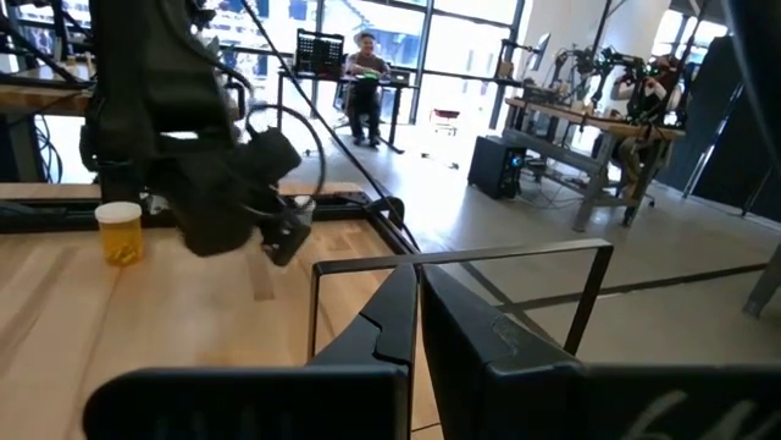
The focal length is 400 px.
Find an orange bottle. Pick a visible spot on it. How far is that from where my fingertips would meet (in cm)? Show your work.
Where the fingertips would meet: at (427, 288), depth ≈ 10.9 cm
Orange bottle: at (120, 230), depth ≈ 46.2 cm
Ahead = object depth - fingertip depth = 46.2 - 10.9 = 35.3 cm
Right of the fingertips ≈ -32.5 cm
Down from the fingertips ≈ -0.6 cm
Straight-line distance = √(ahead² + right² + down²) = √(35.3² + (-32.5)² + (-0.6)²) = 48.0 cm
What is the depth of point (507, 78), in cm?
421.5
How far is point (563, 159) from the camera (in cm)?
344.4
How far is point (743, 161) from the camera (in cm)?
377.3
